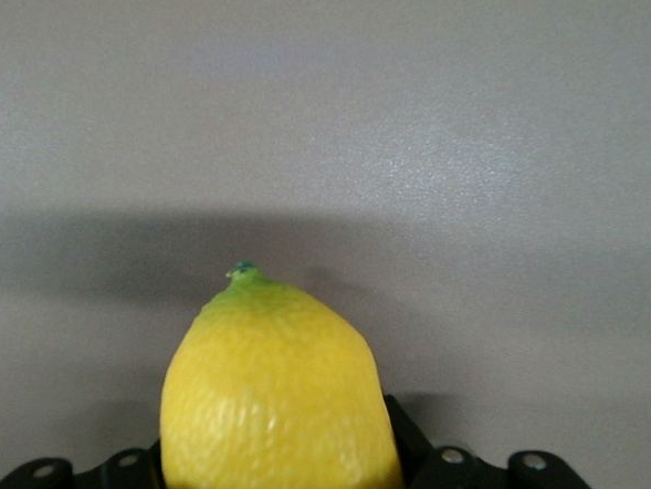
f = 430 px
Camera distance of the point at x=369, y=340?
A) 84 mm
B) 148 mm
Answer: B
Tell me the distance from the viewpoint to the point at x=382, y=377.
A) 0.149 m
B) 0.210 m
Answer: A
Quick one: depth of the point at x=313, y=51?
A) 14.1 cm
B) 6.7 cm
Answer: A
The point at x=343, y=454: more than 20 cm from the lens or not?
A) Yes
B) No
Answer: B
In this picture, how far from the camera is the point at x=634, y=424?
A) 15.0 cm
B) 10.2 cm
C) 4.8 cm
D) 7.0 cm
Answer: A
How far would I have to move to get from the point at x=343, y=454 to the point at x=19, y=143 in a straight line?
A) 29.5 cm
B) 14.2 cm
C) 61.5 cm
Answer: B
